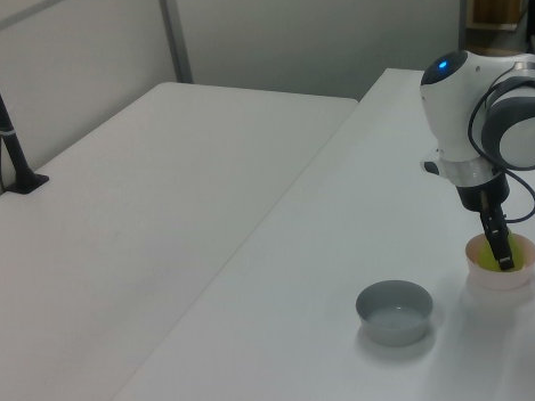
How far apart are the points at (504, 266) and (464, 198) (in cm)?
13.4
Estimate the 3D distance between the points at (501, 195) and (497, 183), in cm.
2.2
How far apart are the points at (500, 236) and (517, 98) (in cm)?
24.1
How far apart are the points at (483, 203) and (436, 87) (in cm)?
20.2
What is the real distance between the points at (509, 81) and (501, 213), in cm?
23.7
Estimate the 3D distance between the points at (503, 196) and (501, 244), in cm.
7.1
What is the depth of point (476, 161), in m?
0.967
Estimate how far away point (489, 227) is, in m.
1.044
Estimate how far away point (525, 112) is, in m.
0.827
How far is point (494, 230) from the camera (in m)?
1.025
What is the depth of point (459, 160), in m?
0.975
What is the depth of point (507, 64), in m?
0.905
